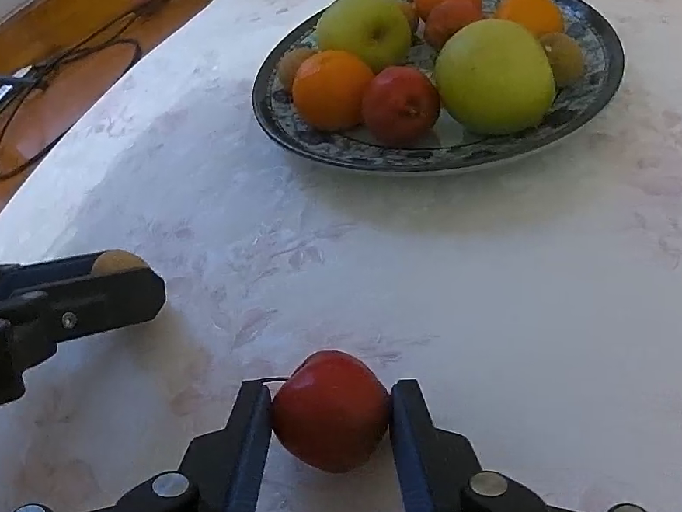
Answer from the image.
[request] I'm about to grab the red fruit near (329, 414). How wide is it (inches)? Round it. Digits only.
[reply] 1
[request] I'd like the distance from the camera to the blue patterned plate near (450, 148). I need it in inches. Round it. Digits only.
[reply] 7
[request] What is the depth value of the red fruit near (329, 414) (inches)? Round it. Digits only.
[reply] 4
